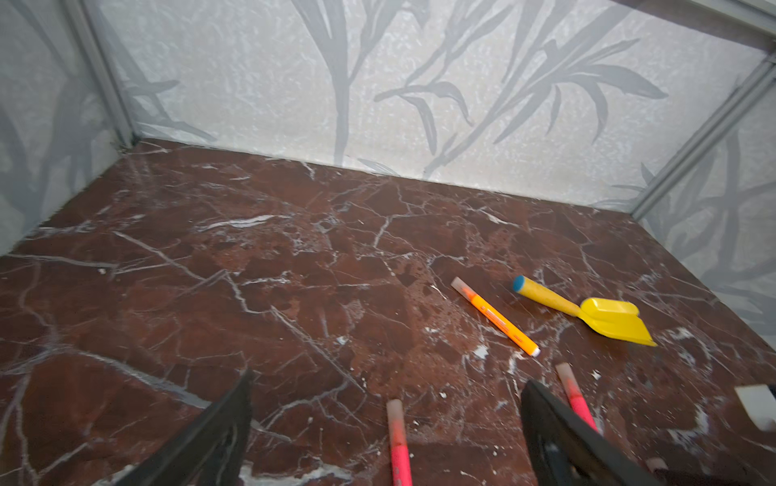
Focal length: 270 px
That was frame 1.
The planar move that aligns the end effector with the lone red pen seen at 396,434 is 1.1 cm right and 17.2 cm down.
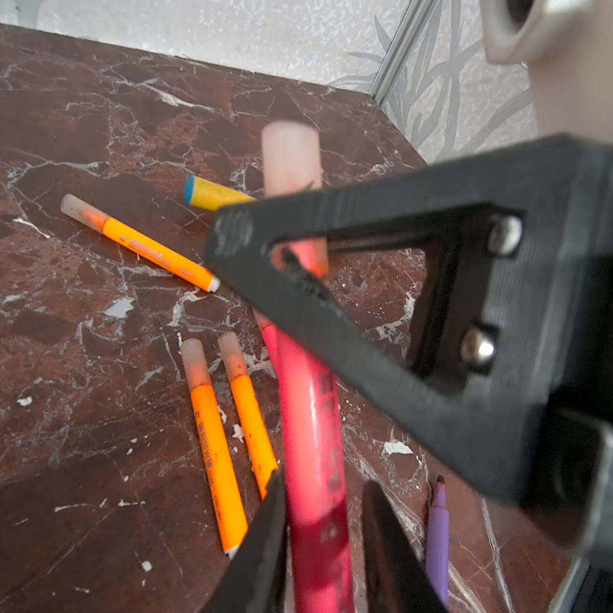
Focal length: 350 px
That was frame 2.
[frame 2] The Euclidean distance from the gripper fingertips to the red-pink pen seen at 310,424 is 2.8 cm.
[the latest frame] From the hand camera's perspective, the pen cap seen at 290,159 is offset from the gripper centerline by 7.9 cm up.
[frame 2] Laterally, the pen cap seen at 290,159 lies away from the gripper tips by 0.8 cm left.
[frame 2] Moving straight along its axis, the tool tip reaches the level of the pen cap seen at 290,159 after 3.5 cm.
